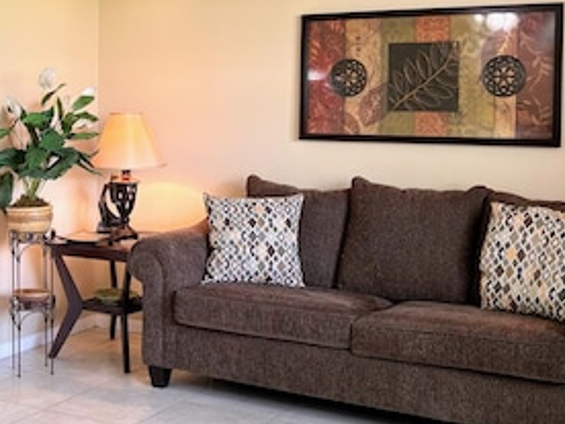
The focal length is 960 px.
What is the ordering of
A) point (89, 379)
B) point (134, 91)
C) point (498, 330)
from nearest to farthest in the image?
point (498, 330), point (89, 379), point (134, 91)

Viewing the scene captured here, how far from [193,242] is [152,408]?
83cm

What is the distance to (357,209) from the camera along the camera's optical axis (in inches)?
193

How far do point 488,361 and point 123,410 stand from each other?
1.57 meters

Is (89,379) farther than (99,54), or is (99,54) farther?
(99,54)

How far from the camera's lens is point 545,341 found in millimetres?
3878

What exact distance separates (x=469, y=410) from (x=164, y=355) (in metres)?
1.41

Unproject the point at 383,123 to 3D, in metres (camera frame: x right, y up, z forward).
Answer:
(0.52, 0.46, 5.09)

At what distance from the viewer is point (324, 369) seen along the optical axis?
4.29 metres

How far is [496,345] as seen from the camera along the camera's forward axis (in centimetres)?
395

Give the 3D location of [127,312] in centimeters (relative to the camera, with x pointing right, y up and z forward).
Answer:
(-79, -51, 490)

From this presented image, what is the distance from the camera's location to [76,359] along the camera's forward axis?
16.9 feet

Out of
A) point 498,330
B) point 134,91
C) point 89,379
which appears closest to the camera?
point 498,330

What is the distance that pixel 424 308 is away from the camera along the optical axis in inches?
173

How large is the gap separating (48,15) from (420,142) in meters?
2.17

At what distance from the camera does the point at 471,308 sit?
175 inches

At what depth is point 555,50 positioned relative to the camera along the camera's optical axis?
4711 mm

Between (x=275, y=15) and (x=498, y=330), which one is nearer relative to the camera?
(x=498, y=330)

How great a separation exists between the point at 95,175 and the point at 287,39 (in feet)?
4.78

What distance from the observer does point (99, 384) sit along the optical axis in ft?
15.5

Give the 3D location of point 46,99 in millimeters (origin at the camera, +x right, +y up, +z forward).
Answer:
(-1249, 592, 4960)

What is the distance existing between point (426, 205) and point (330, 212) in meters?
0.48
